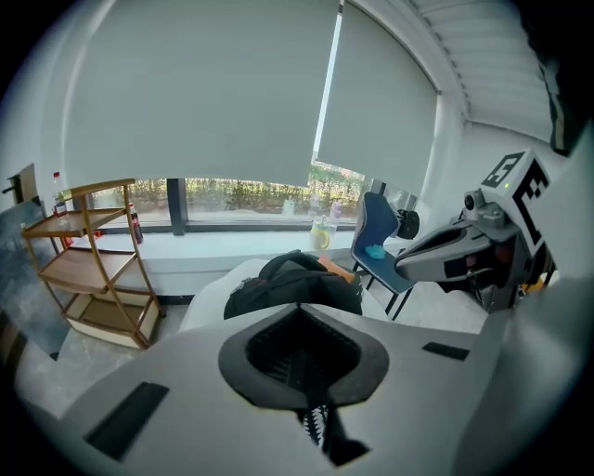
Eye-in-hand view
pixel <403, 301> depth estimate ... 0.923 meters.
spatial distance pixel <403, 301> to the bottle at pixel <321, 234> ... 0.896 meters.
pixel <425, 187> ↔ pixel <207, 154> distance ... 2.759 meters.
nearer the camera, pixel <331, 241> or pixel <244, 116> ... Pixel <244, 116>.
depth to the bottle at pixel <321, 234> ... 0.965 meters.
